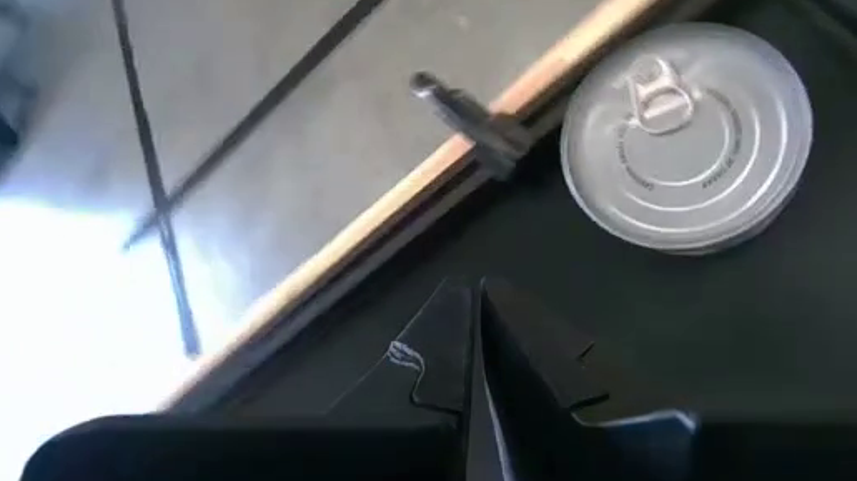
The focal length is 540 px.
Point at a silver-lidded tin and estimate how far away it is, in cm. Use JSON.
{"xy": [689, 117], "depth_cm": 20.0}
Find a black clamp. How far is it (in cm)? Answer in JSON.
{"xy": [500, 137], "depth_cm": 25.0}
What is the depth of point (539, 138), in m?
0.254
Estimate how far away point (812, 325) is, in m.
0.192
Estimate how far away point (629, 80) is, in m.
0.214
